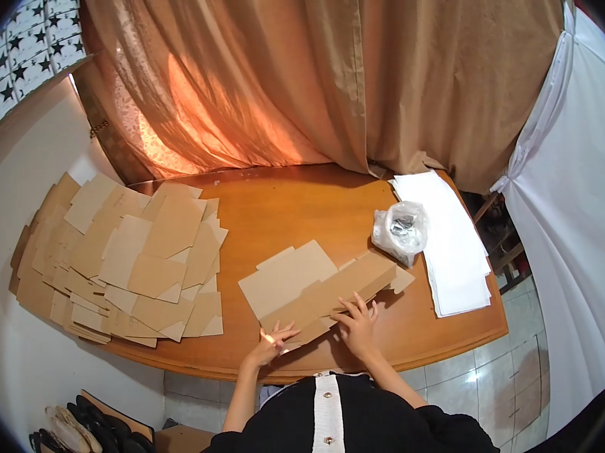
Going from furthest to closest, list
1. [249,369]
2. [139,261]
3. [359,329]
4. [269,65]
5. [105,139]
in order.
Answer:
[105,139], [139,261], [269,65], [359,329], [249,369]

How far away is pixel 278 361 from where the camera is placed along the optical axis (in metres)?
0.522

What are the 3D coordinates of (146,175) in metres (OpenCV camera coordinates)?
(-0.731, -0.235, 0.896)

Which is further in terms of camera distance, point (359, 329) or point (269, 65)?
point (269, 65)

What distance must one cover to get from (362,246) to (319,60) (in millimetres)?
564

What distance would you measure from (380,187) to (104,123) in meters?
1.190

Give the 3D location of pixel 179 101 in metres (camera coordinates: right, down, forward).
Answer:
(-0.396, -0.402, 0.596)

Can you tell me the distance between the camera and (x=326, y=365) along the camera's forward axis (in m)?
0.510

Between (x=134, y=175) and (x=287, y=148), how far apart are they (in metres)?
0.753

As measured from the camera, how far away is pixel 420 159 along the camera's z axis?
0.848 meters

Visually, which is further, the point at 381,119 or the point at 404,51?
the point at 381,119

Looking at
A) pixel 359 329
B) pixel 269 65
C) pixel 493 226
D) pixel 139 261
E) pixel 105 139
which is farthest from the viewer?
pixel 493 226

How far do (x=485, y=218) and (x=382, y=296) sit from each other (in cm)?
173.0

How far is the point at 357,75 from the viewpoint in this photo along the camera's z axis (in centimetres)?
50.7

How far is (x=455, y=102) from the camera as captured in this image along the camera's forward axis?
624 mm

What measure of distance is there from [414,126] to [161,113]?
2.881ft

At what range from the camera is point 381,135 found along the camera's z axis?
2.494 feet

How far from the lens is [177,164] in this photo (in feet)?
2.956

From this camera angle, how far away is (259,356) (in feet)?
1.340

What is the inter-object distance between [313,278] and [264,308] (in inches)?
6.39

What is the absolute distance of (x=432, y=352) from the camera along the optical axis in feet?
1.603

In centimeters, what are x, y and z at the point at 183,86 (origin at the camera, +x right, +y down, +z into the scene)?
(-38.8, -45.6, 58.2)
